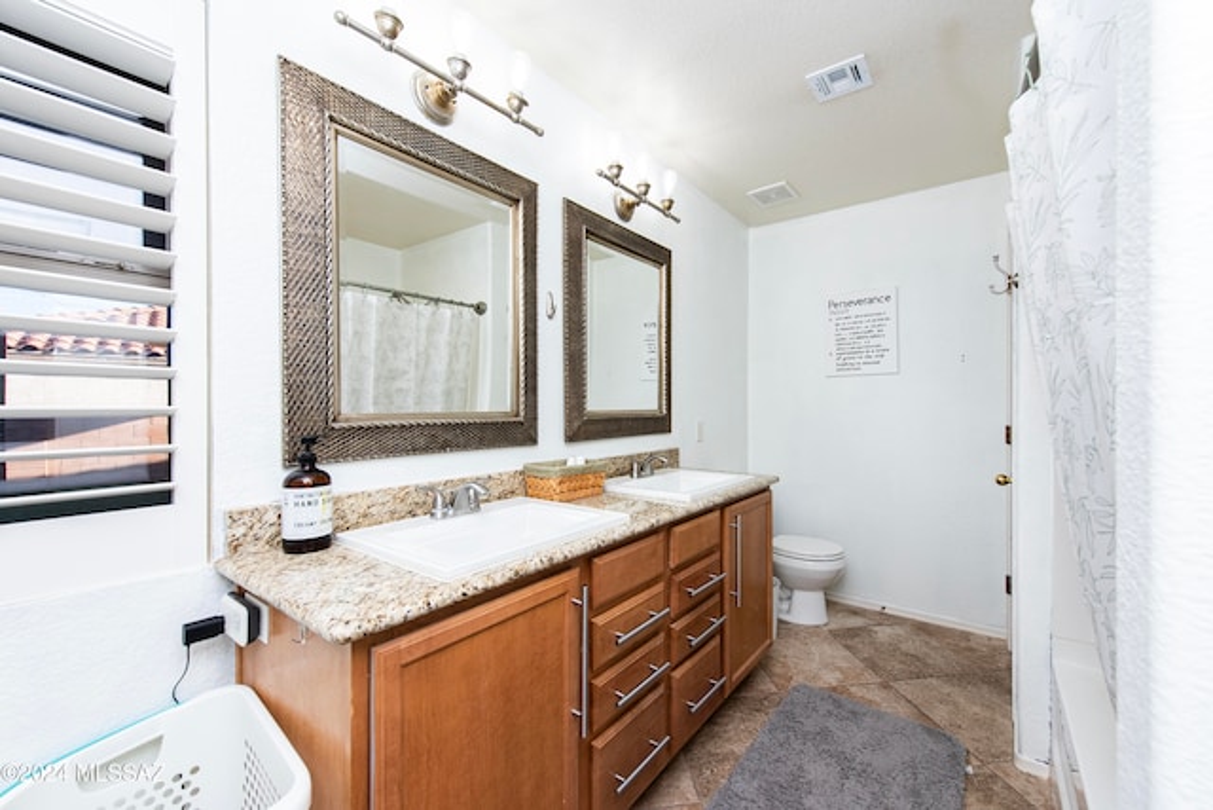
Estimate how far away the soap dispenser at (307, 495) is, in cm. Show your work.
Edge pixels: (307, 436), (307, 552)
Actual span ~ 25.7 cm
Span in pixels = 552 - 436 = 116 px
Focal length ~ 490 px
Distance from the camera = focal length * actual span / span in pixels = 490 * 25.7 / 116 = 108.6 cm
